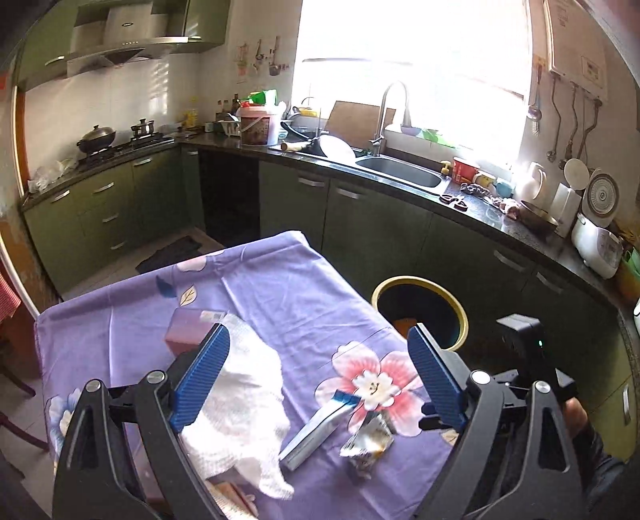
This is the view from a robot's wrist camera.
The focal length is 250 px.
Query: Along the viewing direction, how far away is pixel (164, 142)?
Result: Approx. 1.345m.
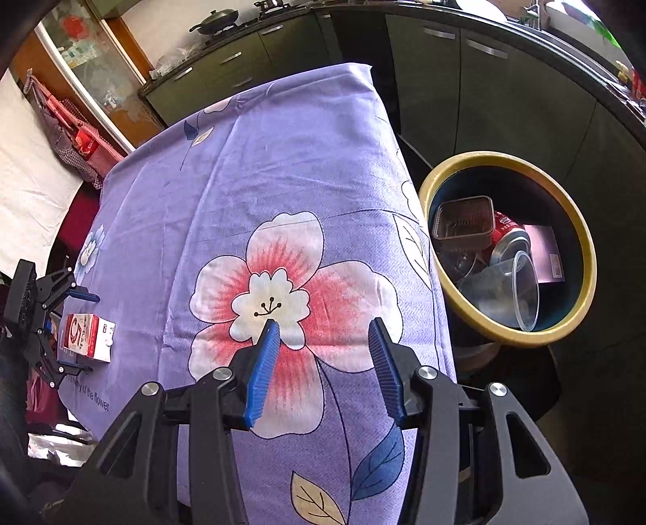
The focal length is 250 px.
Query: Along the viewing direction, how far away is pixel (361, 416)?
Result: Approx. 0.128m.
